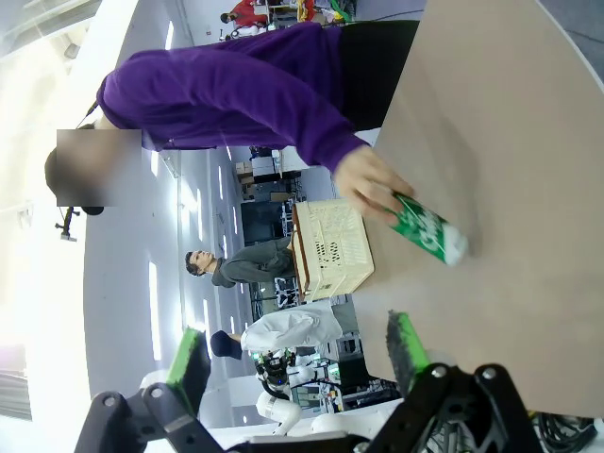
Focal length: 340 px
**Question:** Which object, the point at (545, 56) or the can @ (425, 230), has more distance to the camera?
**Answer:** The can @ (425, 230)

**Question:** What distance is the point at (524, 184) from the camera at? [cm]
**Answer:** About 33.1 centimeters

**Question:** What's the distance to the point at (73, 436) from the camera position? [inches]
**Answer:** About 70.6 inches

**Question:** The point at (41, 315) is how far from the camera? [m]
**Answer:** About 2.042 meters

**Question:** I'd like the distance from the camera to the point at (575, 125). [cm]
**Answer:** About 23.5 centimeters

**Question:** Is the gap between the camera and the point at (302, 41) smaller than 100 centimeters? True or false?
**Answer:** True

